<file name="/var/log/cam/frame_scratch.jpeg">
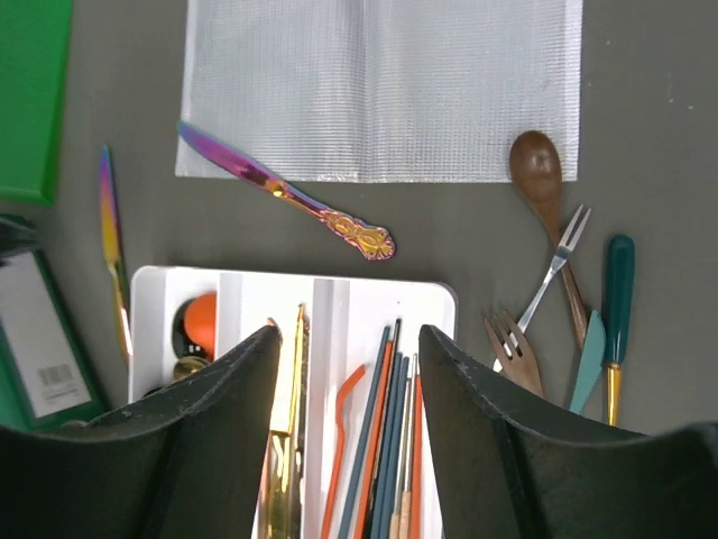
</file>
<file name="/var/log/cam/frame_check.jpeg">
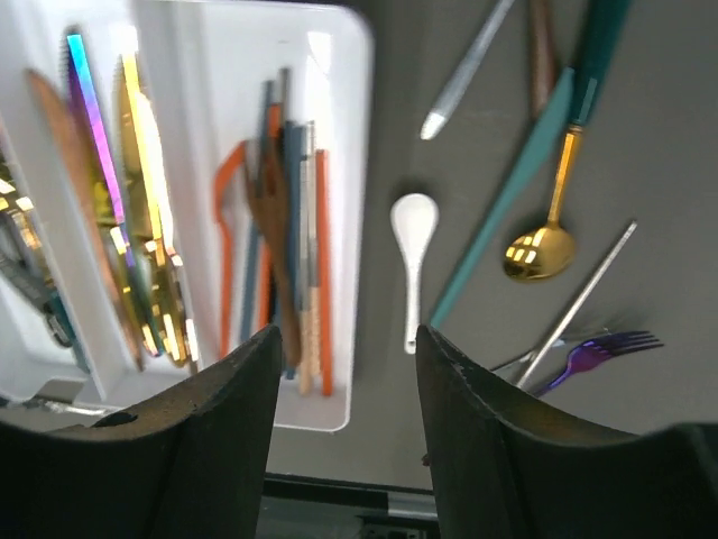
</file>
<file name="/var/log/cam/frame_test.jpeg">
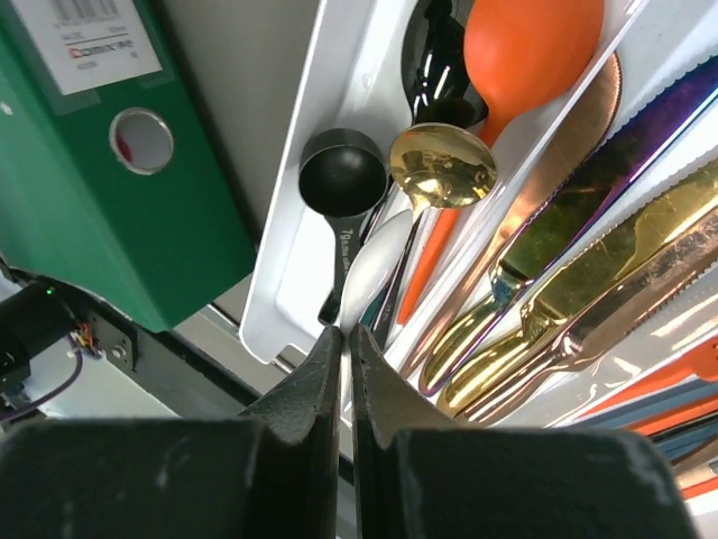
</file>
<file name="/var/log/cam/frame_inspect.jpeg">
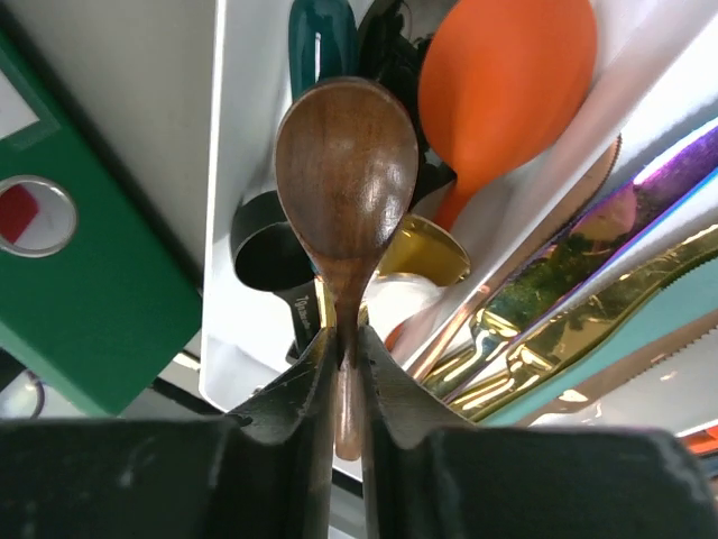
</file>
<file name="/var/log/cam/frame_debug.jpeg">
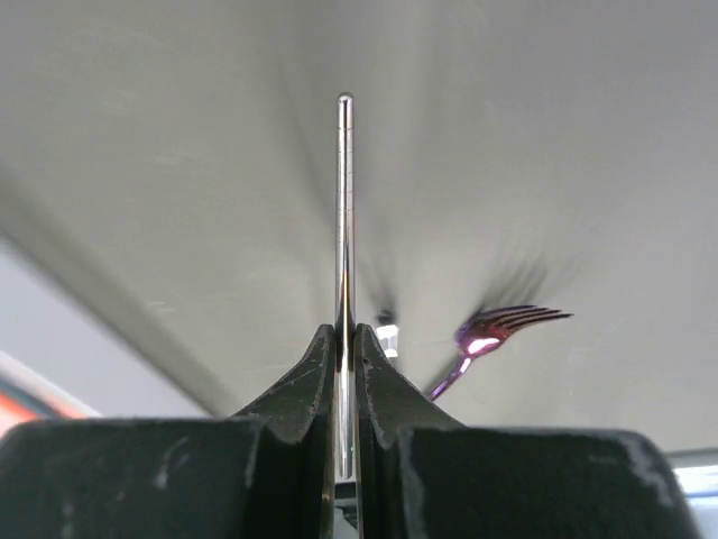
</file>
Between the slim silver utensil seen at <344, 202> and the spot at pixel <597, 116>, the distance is 7.9 cm.
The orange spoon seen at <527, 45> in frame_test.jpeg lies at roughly 12.9 cm from the camera.
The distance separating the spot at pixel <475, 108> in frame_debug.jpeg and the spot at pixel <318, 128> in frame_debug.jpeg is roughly 4.5 cm.
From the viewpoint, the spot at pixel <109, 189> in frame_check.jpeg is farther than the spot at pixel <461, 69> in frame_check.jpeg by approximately 4.3 cm.
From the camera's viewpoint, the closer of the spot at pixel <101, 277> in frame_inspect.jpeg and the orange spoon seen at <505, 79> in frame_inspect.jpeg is the orange spoon seen at <505, 79> in frame_inspect.jpeg.
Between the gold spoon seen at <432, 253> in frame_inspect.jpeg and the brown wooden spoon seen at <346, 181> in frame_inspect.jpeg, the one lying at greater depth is the gold spoon.
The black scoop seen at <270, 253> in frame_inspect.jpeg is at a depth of 15.0 cm.
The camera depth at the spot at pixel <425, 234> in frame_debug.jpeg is 15.8 cm.
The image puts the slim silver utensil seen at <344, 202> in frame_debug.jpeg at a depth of 14.5 cm.
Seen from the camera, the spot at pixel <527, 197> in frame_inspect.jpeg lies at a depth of 11.3 cm.
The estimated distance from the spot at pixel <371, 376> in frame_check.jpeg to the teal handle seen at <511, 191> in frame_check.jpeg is 17.3 cm.
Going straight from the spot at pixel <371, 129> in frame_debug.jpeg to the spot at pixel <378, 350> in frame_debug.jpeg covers 6.4 cm.
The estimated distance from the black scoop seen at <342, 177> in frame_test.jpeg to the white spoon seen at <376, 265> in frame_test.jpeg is 5.9 cm.
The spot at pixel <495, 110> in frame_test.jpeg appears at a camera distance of 14.5 cm.
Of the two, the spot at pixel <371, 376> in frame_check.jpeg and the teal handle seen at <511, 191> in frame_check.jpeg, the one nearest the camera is the teal handle seen at <511, 191> in frame_check.jpeg.
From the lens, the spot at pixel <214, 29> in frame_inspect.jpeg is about 13.3 cm away.
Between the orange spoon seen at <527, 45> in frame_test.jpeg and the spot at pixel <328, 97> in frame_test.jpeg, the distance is 7.6 cm.
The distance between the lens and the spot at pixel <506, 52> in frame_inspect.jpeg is 9.1 cm.
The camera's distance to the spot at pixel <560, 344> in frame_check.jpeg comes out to 30.5 cm.
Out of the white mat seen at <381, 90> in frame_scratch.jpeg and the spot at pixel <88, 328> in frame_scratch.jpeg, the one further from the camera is the spot at pixel <88, 328> in frame_scratch.jpeg.
